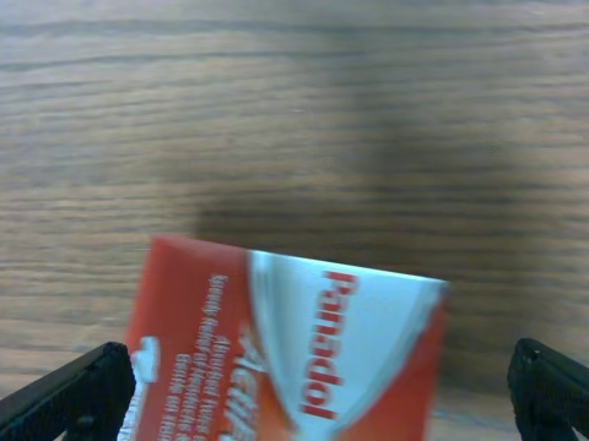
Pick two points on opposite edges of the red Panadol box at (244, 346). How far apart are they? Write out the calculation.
Actual span ~ 8.6 cm
Edge pixels: (128, 336), (437, 363)
Span in the image = sqrt((437 - 128)**2 + (363 - 336)**2) = 310 px
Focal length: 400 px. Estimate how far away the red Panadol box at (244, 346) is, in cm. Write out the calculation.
Distance from the camera = focal length * actual span / span in the image = 400 * 8.6 / 310 = 11.1 cm
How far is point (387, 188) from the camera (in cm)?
14.5
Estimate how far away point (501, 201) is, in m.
0.137
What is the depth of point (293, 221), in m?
0.147
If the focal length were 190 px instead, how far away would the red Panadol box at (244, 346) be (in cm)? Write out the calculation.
Distance from the camera = focal length * actual span / span in the image = 190 * 8.6 / 310 = 5.3 cm
